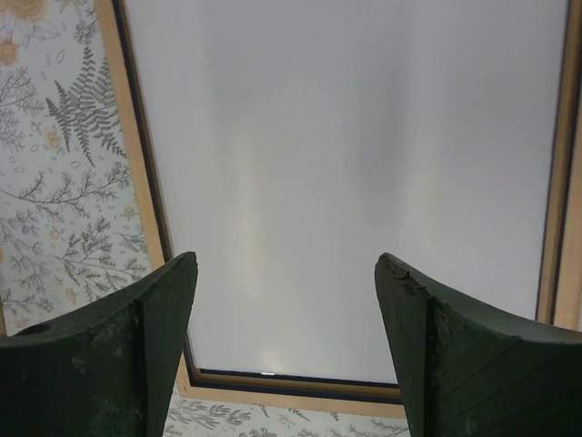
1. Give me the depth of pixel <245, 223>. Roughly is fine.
~31 centimetres
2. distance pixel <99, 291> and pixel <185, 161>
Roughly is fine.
~18 centimetres
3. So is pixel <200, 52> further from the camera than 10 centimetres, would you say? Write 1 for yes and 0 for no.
1
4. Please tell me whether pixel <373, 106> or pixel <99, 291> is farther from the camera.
pixel <99, 291>
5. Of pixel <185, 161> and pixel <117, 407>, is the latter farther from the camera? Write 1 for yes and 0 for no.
0
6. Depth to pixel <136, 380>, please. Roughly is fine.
~9 centimetres
